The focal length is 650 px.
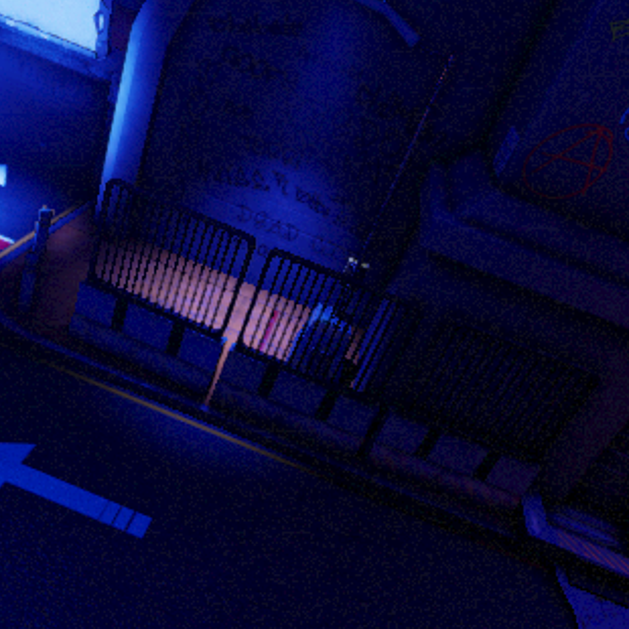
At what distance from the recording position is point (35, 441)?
339 inches

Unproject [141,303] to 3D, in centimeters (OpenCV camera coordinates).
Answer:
(-278, -17, 1011)

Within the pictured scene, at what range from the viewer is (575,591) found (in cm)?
999

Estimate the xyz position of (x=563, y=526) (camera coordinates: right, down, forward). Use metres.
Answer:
(4.06, 3.52, 11.07)

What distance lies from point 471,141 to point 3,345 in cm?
896

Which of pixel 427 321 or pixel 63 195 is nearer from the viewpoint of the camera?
pixel 427 321

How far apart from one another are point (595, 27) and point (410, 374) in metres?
5.44

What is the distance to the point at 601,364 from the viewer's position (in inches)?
401

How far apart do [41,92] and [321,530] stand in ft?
41.3

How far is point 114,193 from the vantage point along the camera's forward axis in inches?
527

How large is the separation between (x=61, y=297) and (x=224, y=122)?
15.2 ft

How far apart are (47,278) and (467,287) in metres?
7.38

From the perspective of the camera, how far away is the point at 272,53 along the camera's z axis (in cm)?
1206

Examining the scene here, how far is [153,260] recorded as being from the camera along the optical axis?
1355cm

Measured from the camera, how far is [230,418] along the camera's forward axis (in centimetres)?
1023

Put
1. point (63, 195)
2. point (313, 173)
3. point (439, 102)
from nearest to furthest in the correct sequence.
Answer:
point (439, 102)
point (313, 173)
point (63, 195)

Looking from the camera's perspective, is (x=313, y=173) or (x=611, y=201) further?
(x=313, y=173)

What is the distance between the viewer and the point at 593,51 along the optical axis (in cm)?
873

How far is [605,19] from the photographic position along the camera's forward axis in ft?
28.0

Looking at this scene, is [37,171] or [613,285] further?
[37,171]

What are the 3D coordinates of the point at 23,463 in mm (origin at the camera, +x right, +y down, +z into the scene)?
(-3860, 1969, 8237)

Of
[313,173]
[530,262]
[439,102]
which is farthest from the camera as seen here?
[313,173]

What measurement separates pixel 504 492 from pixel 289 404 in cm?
371
